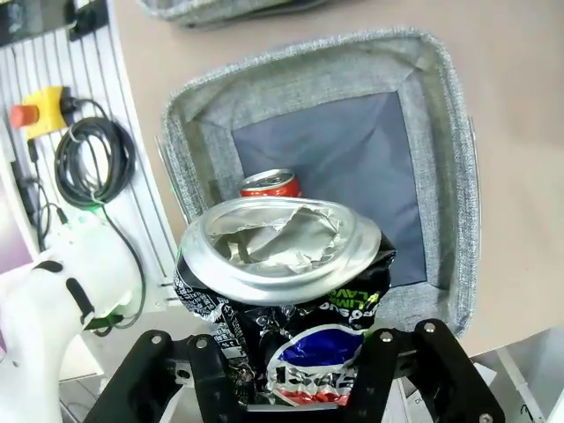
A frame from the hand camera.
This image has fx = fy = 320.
<question>The spot at [387, 41] and the spot at [41, 285]: which is further from the camera?</question>
<answer>The spot at [41, 285]</answer>
<question>Could you estimate how far the spot at [247, 20] is from the camera (m)?</question>
<answer>0.261 meters</answer>
<question>Distance, the spot at [387, 41] to the spot at [55, 210] (m)?</question>
<answer>0.572 meters</answer>
